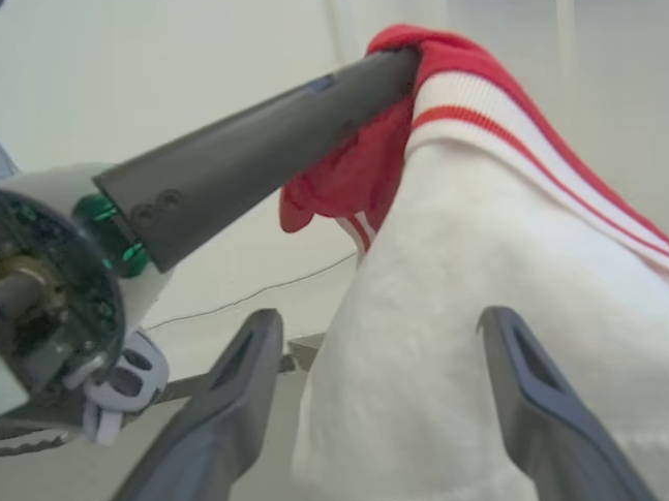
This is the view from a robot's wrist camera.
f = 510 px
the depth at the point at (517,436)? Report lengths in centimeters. 8.3
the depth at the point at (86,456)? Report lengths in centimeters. 98.0
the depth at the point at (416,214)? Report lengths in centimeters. 13.5
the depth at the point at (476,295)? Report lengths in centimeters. 12.5
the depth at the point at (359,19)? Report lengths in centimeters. 92.7
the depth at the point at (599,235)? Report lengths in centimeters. 12.7
